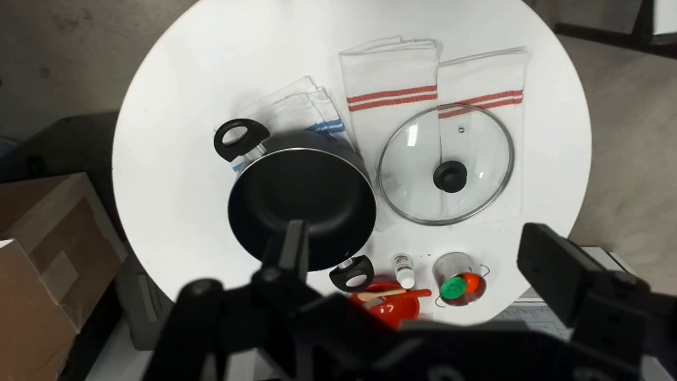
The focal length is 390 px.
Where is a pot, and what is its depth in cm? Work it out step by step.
Pixel: (302, 181)
Edge pixels: (233, 186), (375, 213)
Apparent size = √((375 − 233)² + (213 − 186)²) = 145 px
Real size ≈ 24.6 cm
Depth = focal length × real size ÷ apparent size = 390 × 24.6 ÷ 145 = 66.2 cm
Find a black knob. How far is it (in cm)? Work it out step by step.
Pixel: (450, 176)
Edge pixels: (433, 177), (466, 177)
Apparent size = 466 − 433 = 33 px
Real size ≈ 5.8 cm
Depth = focal length × real size ÷ apparent size = 390 × 5.8 ÷ 33 = 68.5 cm
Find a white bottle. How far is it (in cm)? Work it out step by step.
Pixel: (403, 263)
Edge pixels: (400, 253), (406, 288)
Apparent size = √((406 − 400)² + (288 − 253)²) = 36 px
Real size ≈ 7.6 cm
Depth = focal length × real size ÷ apparent size = 390 × 7.6 ÷ 36 = 82.3 cm
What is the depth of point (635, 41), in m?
1.00
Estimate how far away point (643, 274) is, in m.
1.88
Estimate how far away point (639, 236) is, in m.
1.77
